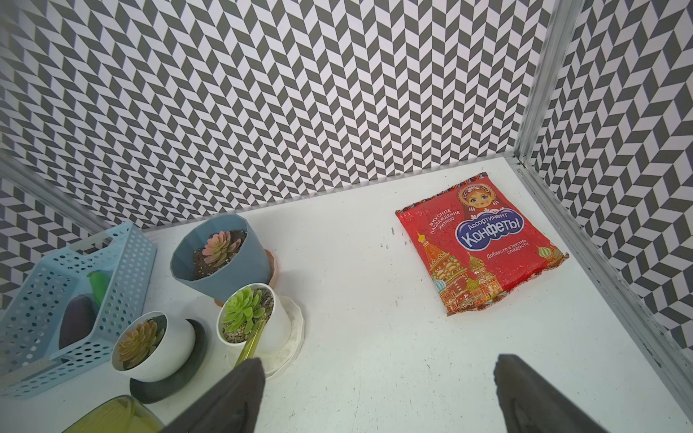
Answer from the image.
Measured sideways from the fingers, the position of the pink succulent at <219, 245> is 26.3 cm left.
The green succulent at <244, 313> sits 34.1 cm from the gripper's fingertips.
The pink succulent at <219, 245> lies at roughly 43.0 cm from the camera.
